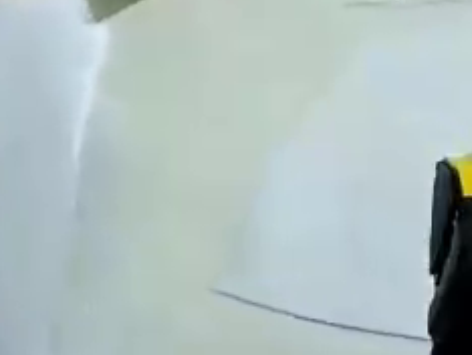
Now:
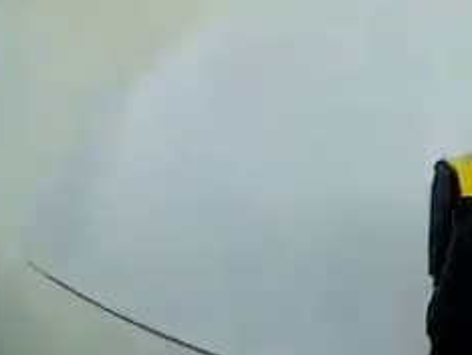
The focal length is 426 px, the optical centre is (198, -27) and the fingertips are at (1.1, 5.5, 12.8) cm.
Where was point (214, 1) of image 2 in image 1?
[325, 83]
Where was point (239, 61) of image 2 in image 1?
[351, 130]
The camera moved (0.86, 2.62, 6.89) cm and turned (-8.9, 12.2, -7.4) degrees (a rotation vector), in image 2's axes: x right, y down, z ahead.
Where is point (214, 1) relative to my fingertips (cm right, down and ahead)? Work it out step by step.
Match in image 1: (325, 83)
Lens distortion: too large to triangulate
Estimated depth ≈ 27.5 cm
Right of the camera = (x − centre x) × depth / focal length = (214 − 198) × 27.5 / 426 = 1.0 cm
Down from the camera = (y − centre y) × depth / focal length = (1 − (-27)) × 27.5 / 426 = 1.8 cm
Offset = (right, down, depth) − fingertips = (1.0, 1.8, 27.5) − (1.1, 5.5, 12.8) = (-0.1, -3.7, 14.7) cm
Between the fingers? no
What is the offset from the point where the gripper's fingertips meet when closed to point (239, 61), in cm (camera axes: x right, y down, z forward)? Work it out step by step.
Match in image 1: (351, 130)
Lens distortion: too large to triangulate
Estimated depth ≈ 20.9 cm
Right of the camera = (x − centre x) × depth / focal length = (239 − 198) × 20.9 / 426 = 2.0 cm
Down from the camera = (y − centre y) × depth / focal length = (61 − (-27)) × 20.9 / 426 = 4.3 cm
Offset = (right, down, depth) − fingertips = (2.0, 4.3, 20.9) − (1.1, 5.5, 12.8) = (0.9, -1.2, 8.1) cm
Between the fingers? no
